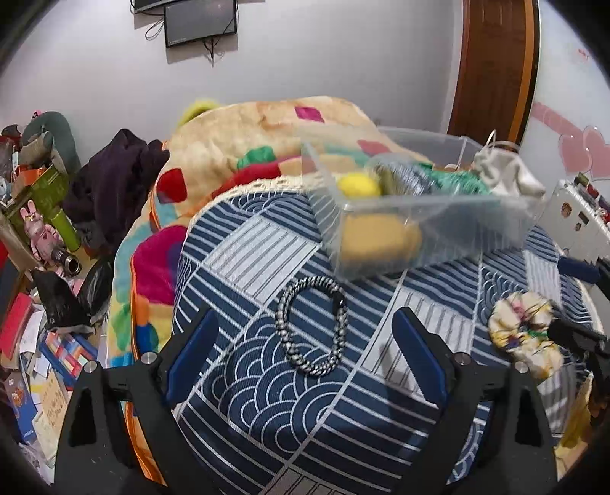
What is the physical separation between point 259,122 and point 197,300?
58.1 cm

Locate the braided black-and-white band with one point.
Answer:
(311,327)

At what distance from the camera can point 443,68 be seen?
1.35 meters

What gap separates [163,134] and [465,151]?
147.9 centimetres

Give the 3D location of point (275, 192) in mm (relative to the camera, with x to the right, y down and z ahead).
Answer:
(-35, -63, 266)

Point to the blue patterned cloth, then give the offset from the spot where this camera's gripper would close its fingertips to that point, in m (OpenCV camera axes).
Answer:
(244, 380), offset (-0.036, 0.045, -0.011)

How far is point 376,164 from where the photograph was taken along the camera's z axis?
0.20 meters

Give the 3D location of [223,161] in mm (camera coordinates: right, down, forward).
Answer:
(-191, -200, 504)

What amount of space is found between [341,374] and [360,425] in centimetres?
3.5

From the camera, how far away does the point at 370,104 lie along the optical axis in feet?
4.84

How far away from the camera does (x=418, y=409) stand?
104 millimetres

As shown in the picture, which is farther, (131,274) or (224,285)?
(131,274)

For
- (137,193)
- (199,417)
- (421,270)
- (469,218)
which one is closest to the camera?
(199,417)

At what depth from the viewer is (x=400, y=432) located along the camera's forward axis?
0.313 ft

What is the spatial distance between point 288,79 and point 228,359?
151.5 cm

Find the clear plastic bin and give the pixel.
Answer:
[438,236]

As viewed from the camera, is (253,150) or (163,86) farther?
(163,86)

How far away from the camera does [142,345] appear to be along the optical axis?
0.834 feet

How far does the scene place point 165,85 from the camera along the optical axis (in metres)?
0.91

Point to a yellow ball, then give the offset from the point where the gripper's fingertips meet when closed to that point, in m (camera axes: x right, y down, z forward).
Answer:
[358,185], offset (0.047, -0.088, 0.066)

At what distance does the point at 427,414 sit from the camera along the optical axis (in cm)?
10.1
